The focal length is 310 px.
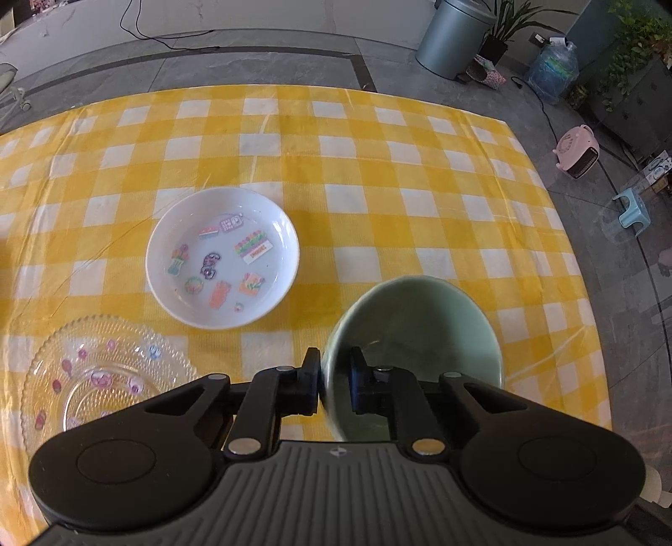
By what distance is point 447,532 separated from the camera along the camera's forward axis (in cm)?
3.6

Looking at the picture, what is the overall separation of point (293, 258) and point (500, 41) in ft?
5.93

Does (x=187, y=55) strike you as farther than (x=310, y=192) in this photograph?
Yes

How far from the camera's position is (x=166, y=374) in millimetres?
159

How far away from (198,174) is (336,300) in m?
0.14

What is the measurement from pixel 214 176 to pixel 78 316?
0.475ft

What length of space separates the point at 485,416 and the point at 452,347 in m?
0.10

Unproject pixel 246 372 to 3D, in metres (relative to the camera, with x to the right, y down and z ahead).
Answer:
(-0.054, 0.054, 0.174)

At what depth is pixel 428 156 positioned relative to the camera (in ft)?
0.92

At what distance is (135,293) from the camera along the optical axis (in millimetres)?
174

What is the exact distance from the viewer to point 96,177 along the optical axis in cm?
19.5

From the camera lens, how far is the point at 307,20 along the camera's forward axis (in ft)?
3.37

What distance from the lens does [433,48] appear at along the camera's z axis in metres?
1.06

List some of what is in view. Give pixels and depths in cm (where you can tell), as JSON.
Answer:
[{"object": "yellow checked desk", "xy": [378, 177], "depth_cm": 25.3}, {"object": "clear glass plate", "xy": [101, 378]}, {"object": "green bowl", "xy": [424, 332], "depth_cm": 17.2}]

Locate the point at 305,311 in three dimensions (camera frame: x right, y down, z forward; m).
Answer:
(-0.020, 0.019, 0.197)

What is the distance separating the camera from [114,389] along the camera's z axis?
0.15 meters

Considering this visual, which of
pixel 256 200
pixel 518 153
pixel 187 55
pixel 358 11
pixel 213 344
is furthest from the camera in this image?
pixel 358 11

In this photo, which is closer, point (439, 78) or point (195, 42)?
point (195, 42)
